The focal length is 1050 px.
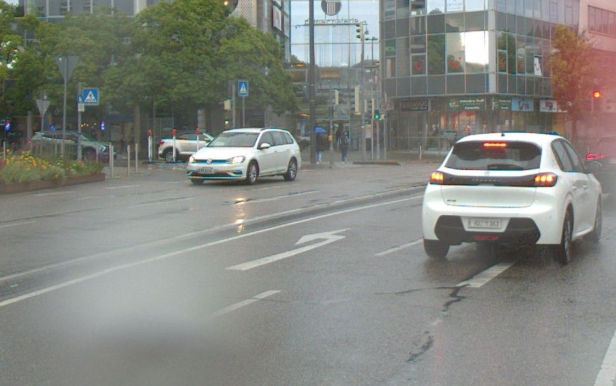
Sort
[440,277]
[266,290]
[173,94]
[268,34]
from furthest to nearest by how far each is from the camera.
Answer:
[268,34], [173,94], [440,277], [266,290]

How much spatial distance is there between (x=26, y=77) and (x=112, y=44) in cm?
648

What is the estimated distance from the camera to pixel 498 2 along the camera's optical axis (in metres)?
74.3

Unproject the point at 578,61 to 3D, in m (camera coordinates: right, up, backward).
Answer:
(20.17, 9.29, -76.91)

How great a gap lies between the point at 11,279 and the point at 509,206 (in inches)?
207

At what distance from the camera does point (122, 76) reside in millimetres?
69575

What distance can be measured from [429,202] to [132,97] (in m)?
57.8

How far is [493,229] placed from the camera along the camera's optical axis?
11.5 metres

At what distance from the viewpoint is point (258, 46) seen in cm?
6880

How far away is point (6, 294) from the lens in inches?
396

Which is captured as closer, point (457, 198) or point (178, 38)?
point (457, 198)

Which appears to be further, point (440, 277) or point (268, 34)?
point (268, 34)

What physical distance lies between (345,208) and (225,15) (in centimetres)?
5311

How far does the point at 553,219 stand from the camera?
11.4 metres

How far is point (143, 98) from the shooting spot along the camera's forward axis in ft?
228

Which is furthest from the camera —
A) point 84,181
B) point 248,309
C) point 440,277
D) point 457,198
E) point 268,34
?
point 268,34

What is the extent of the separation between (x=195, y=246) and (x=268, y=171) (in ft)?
50.6

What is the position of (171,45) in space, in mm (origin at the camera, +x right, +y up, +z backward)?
(-8804, 9038, -67995)

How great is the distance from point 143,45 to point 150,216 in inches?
2292

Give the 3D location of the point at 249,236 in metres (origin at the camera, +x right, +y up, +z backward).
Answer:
(-0.83, -0.58, -15.10)

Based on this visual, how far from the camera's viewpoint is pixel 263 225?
54.2 ft

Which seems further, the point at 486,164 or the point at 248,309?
the point at 486,164

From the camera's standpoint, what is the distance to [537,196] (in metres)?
11.4
